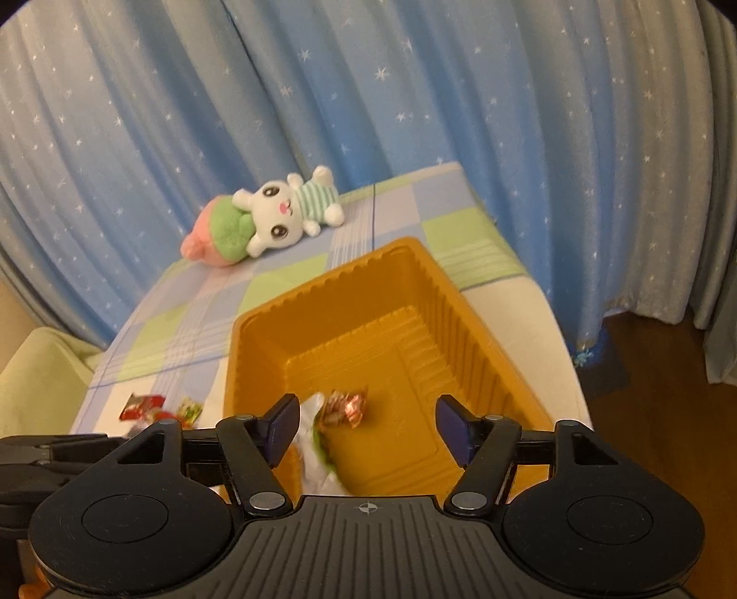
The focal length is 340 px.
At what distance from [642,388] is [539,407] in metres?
1.023

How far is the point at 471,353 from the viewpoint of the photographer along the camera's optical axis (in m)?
0.230

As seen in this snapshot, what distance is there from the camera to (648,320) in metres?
0.951

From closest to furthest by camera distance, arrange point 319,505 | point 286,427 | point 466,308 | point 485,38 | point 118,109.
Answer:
point 319,505 < point 286,427 < point 466,308 < point 485,38 < point 118,109

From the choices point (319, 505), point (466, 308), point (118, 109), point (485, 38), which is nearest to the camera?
point (319, 505)

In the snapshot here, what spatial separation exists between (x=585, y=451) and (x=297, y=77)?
2.578ft

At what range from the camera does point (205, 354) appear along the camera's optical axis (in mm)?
456

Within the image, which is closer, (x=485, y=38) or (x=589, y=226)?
(x=485, y=38)

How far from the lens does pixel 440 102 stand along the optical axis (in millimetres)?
594

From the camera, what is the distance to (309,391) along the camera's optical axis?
33.3cm

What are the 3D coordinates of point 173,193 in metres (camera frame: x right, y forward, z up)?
(-0.517, 0.780, 0.335)

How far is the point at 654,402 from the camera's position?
76.3cm

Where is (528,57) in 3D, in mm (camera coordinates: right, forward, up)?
(350, 526, 565)

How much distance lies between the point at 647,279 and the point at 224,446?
128.6 cm

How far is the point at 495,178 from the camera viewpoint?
2.482ft

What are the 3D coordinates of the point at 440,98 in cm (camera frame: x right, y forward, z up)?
(15.0, 59.1, 44.9)

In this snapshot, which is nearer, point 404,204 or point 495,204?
point 404,204

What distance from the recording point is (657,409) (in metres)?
0.742

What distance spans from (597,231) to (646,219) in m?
0.306

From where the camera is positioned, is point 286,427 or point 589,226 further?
point 589,226

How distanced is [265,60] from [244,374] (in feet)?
2.090

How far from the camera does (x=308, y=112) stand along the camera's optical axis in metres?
0.644

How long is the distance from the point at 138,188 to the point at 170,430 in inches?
37.99
